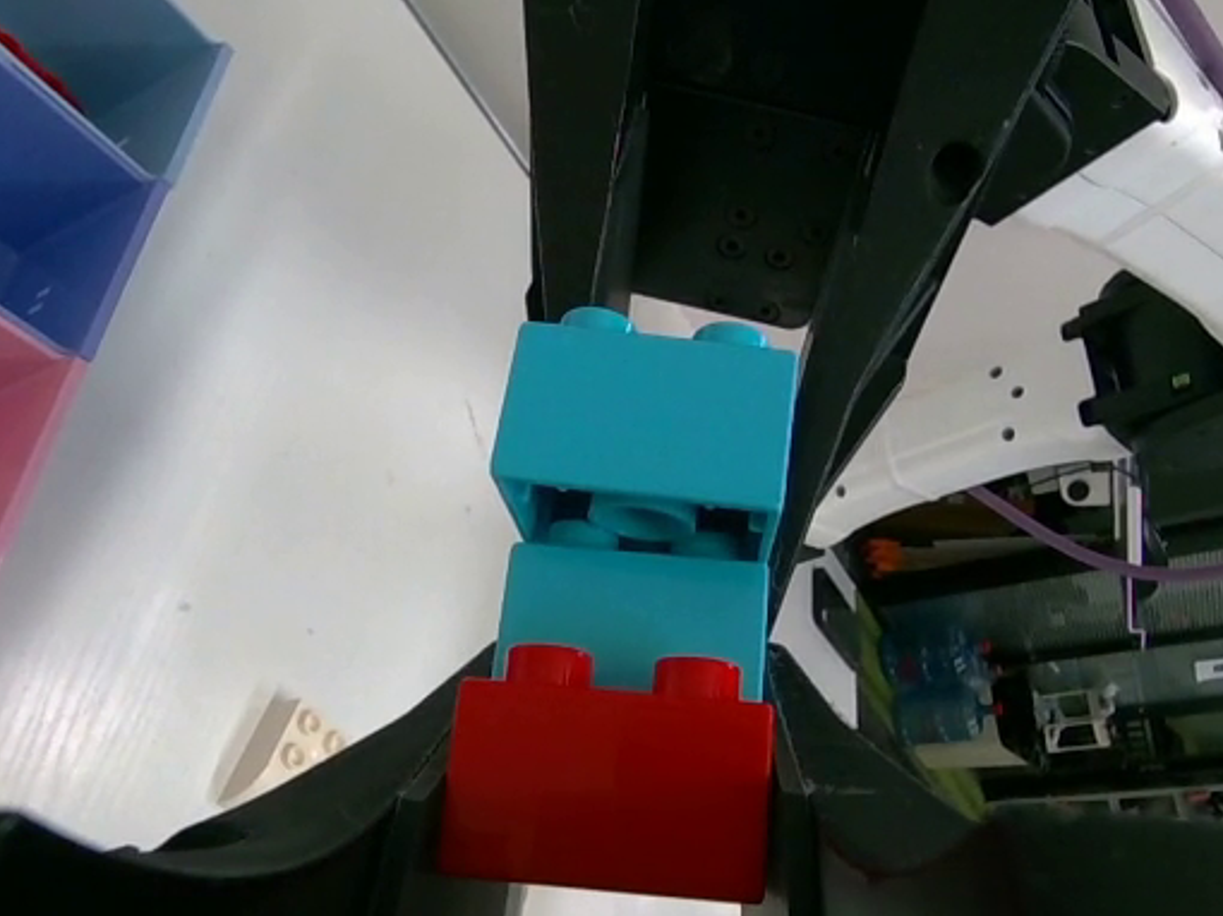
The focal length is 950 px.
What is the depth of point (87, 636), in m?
0.329
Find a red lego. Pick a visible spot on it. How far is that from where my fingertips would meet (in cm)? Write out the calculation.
Where the fingertips would meet: pixel (614, 665), depth ≈ 14.9 cm
Red lego: pixel (586, 785), depth ≈ 9.1 cm
Forward = object depth - fingertip depth = 9.1 - 14.9 = -5.8 cm
Right of the fingertips ≈ 0.0 cm
Down from the fingertips ≈ 0.5 cm
Straight-line distance = √(forward² + right² + down²) = √((-5.8)² + 0.0² + 0.5²) = 5.8 cm
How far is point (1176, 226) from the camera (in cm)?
31.8
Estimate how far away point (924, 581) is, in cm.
436.4
